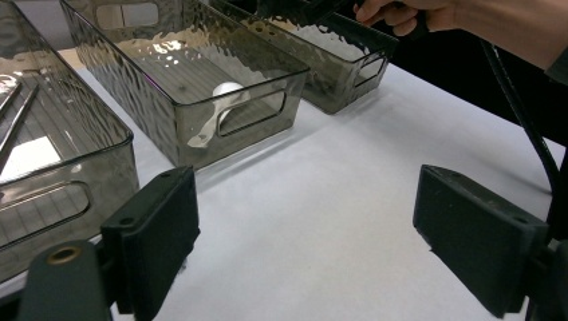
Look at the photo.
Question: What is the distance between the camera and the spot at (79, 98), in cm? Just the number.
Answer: 24.1

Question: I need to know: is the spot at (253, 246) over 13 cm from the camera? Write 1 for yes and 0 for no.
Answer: 1

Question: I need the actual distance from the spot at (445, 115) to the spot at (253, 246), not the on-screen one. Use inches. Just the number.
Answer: 15.2

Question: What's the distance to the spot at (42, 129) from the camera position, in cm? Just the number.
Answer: 27.0

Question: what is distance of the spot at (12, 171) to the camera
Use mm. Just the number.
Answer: 232

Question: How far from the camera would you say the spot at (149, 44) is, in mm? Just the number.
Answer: 414

